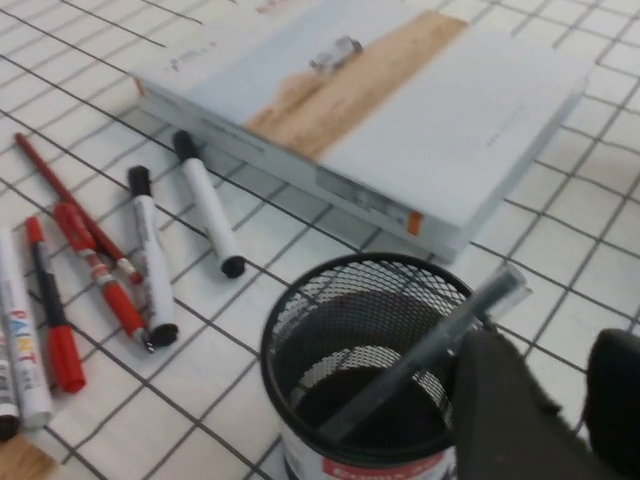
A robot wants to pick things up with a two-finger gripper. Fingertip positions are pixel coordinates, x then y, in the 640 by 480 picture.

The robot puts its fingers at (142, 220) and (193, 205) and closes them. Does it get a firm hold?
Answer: No

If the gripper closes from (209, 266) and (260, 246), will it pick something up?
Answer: No

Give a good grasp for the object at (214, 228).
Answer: [[179, 210], [232, 195]]

